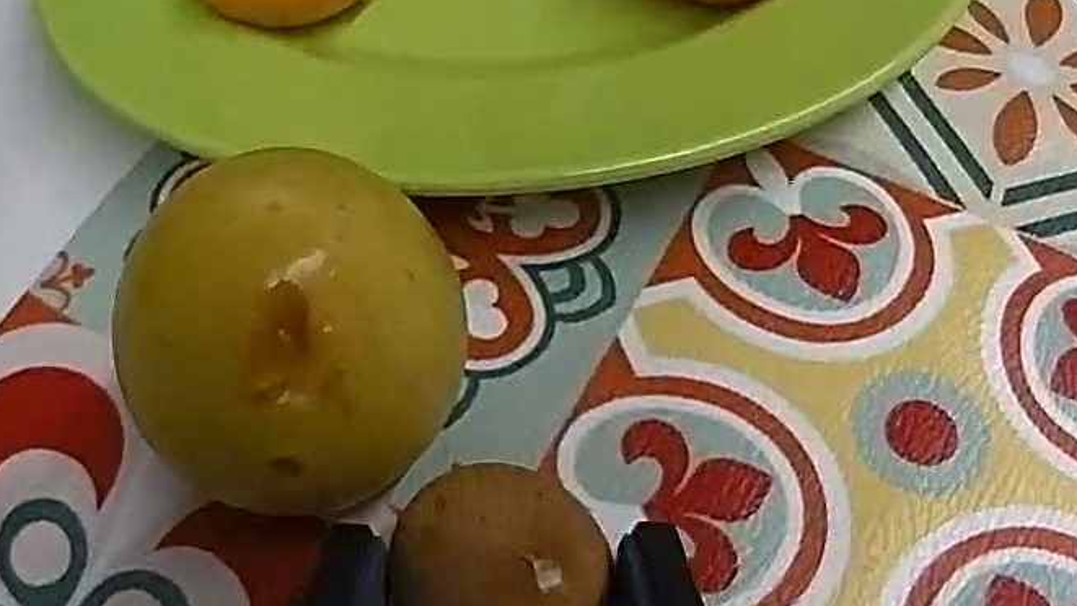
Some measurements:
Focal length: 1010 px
**Moving the center of a region of interest from the yellow-green round fruit seen at x=290, y=318 over to the brown kiwi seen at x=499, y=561, is the horizontal move to the left or right?**
Right.

**If this photo were mirrored horizontally, which would appear on the right, the yellow-green round fruit seen at x=290, y=318 or the brown kiwi?**
The yellow-green round fruit.

